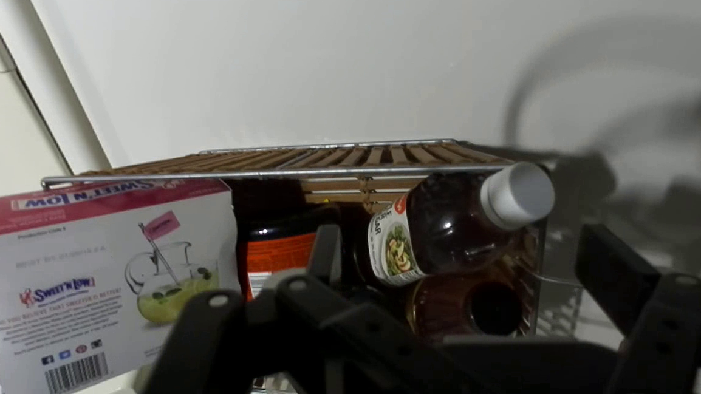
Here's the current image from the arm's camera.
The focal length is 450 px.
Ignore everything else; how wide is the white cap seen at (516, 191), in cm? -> Close to 3.5 centimetres.
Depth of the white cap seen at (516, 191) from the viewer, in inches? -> Estimated at 8.2 inches.
